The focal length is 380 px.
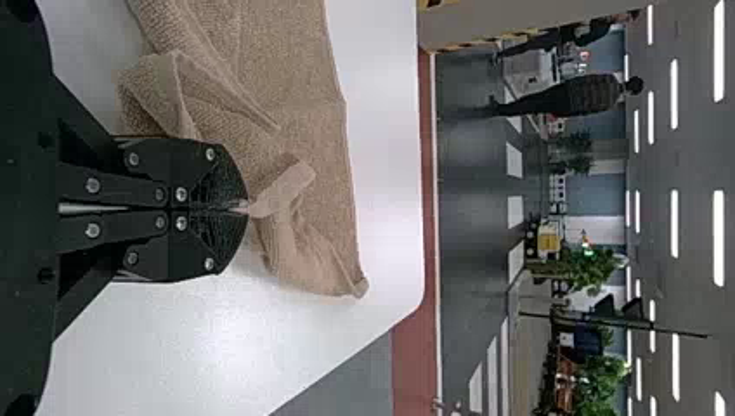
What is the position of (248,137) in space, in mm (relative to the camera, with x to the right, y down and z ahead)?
(-91, -50, 275)

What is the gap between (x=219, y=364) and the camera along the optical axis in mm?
258

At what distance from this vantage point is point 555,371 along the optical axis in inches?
436.51

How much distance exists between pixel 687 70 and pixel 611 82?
2.956 metres

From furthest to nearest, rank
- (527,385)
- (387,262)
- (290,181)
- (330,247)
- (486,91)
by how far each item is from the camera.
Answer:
(527,385)
(486,91)
(387,262)
(330,247)
(290,181)

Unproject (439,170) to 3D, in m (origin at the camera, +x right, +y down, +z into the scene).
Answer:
(0.575, -0.310, 3.273)

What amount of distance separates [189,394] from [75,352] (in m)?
0.077

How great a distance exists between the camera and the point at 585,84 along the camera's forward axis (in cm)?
468.4

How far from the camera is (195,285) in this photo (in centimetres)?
24.3

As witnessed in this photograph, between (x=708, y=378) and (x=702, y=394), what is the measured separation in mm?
391

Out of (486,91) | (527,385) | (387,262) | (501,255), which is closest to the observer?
(387,262)

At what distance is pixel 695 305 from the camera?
577.4 centimetres

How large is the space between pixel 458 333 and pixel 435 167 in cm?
170.3

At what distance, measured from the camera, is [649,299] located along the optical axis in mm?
9181

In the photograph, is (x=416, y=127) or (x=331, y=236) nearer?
(x=331, y=236)

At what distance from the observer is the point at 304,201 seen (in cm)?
34.1

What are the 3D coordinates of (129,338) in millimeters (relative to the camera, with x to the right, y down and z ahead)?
(-136, 74, 207)

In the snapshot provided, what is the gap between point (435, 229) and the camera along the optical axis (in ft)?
10.387

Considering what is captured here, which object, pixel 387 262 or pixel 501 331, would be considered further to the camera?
pixel 501 331

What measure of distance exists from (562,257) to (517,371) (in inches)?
118.57

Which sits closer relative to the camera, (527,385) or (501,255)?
(501,255)

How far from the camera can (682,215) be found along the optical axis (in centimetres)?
644.7

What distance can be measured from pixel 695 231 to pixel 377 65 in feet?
23.981
